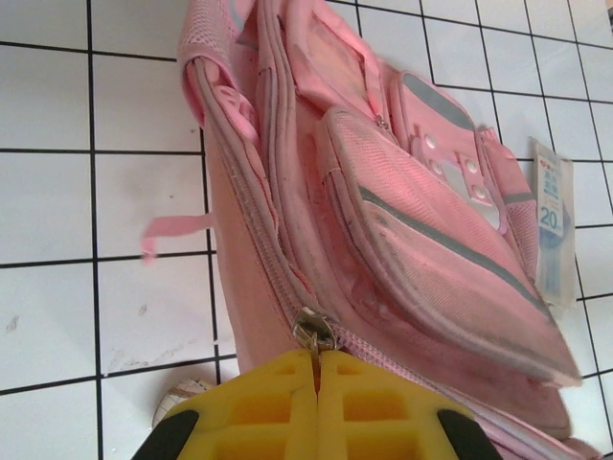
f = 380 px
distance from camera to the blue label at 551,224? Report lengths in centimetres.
around 51.6 centimeters
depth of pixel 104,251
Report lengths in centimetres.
around 33.7 centimeters
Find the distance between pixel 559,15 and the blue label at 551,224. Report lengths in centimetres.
around 35.6 centimeters
